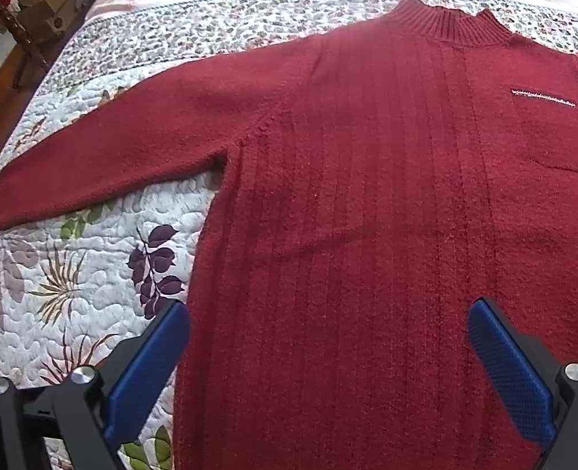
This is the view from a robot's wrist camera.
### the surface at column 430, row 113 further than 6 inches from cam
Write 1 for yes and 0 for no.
1

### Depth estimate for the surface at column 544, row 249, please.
Close to 8.8 inches.

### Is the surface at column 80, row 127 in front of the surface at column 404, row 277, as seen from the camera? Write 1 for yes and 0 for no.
0

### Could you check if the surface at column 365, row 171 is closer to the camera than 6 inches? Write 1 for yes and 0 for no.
0

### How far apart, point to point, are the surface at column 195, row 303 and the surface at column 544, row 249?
Just about 10.8 inches.

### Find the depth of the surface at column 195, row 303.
The surface at column 195, row 303 sits about 9.6 inches away.

